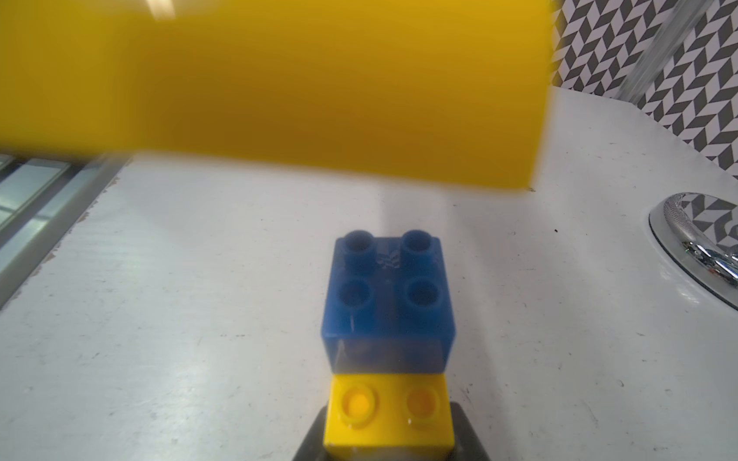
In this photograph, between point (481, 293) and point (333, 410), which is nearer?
point (333, 410)

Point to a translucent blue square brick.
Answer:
(389, 294)

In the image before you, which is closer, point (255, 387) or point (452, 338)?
point (452, 338)

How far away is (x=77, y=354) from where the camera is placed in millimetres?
111

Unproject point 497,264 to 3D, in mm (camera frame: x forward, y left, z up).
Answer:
(203, -88, -23)

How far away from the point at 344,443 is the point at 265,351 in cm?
7.5

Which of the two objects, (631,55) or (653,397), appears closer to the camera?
(653,397)

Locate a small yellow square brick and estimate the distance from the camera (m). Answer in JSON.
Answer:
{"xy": [389, 412], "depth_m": 0.069}

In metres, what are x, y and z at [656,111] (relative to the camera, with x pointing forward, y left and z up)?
(0.534, -0.495, 0.191)

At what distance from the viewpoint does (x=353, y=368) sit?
0.074m

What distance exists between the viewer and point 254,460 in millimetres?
101

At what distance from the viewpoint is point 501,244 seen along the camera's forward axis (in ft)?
0.719

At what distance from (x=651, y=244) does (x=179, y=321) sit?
367 mm

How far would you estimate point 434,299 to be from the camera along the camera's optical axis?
0.071 metres

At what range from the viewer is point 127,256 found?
0.145 meters

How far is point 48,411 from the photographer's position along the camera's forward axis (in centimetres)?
9.7

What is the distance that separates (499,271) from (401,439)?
157mm

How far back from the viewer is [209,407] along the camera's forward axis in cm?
10.8

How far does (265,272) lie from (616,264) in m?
0.266
